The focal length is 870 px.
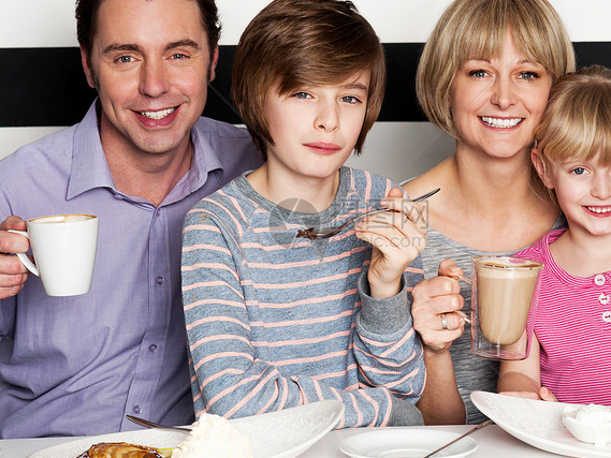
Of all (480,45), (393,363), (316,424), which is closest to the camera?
(316,424)

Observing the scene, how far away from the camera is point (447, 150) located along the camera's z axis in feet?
8.25

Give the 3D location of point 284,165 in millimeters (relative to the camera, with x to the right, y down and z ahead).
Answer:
(-42, -125, 1722)

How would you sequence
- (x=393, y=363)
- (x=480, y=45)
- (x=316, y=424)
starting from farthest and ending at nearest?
(x=480, y=45) → (x=393, y=363) → (x=316, y=424)

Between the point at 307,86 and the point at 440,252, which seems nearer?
the point at 307,86

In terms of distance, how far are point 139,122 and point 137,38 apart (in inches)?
7.4

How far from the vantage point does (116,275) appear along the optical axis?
6.56 ft

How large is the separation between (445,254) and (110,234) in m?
0.77

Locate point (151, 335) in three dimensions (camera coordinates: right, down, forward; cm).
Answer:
(-35, 24, 199)

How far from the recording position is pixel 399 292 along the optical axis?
161cm

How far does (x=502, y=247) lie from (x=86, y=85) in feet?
4.02

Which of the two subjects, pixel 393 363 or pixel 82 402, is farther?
pixel 82 402

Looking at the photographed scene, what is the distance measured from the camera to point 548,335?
1.83 meters

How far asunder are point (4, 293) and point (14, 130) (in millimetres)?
953

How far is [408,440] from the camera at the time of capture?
4.34ft

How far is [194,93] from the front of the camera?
201 cm

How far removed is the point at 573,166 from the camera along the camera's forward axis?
1797 millimetres

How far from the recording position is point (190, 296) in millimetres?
1554

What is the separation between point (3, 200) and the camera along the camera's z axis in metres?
1.98

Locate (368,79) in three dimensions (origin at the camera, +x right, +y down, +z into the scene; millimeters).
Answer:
(124, -291, 1698)

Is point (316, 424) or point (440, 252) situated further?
point (440, 252)

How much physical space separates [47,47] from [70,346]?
2.92 feet

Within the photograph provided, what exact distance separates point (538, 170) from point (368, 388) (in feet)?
2.20
